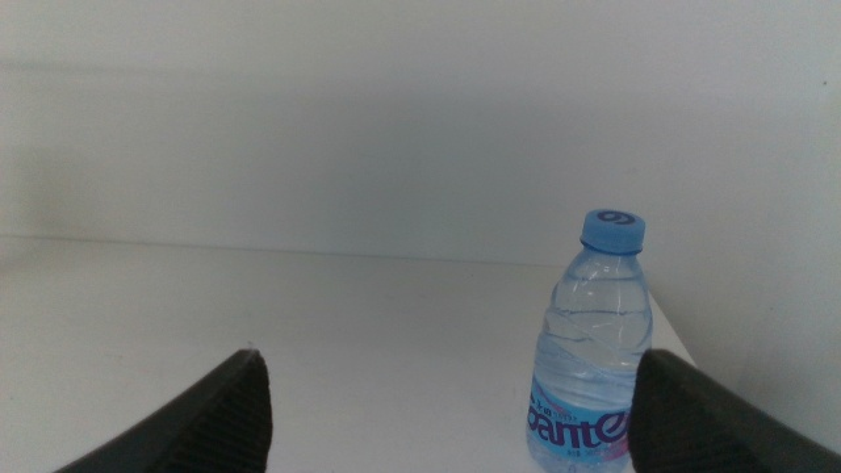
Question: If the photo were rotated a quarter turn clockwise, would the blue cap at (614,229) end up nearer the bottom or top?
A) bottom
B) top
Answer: A

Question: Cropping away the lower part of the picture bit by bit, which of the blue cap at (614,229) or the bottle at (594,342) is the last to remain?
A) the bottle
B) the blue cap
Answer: B

